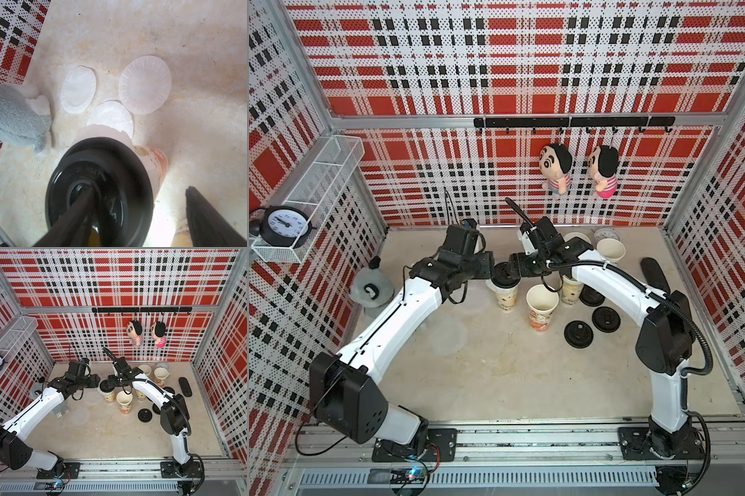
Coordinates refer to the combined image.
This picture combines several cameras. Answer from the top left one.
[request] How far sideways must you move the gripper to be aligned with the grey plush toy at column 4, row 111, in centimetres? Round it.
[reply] left 29 centimetres
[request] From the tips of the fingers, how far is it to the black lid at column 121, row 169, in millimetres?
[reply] about 25 millimetres
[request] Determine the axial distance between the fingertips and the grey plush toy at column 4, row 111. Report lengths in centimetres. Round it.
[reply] about 21 centimetres
